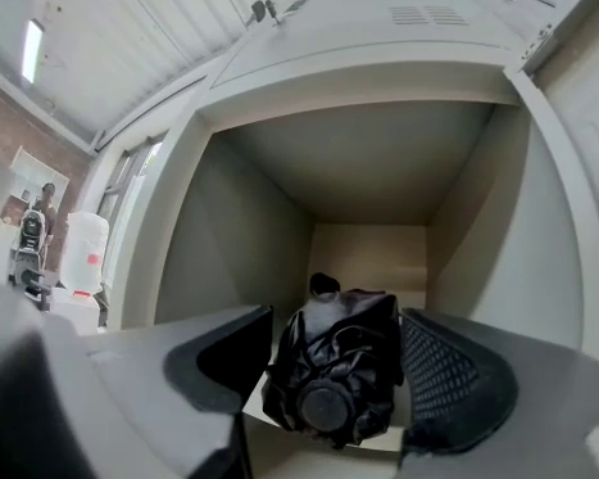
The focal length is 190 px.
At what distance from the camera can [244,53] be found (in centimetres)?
15.6

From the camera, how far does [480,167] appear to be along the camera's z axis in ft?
0.442

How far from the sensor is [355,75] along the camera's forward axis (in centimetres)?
9.2

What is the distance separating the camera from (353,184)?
26.2 cm

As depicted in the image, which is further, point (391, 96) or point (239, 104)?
point (239, 104)

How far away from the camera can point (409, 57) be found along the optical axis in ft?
0.242

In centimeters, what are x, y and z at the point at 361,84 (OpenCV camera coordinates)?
(3.6, -9.9, 9.6)

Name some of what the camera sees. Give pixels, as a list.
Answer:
- folded black umbrella [337,371]

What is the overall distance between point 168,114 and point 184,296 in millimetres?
2400

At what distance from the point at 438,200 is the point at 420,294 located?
0.224m

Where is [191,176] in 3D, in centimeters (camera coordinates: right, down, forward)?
(-9.3, -5.1, 15.4)

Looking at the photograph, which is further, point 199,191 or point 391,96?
point 199,191

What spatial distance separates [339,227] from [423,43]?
1.372ft

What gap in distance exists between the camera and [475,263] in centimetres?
16.0

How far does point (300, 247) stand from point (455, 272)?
11.85 inches

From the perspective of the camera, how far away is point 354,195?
0.980ft

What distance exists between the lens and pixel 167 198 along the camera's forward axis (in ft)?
0.461

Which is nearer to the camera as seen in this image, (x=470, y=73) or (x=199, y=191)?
(x=470, y=73)
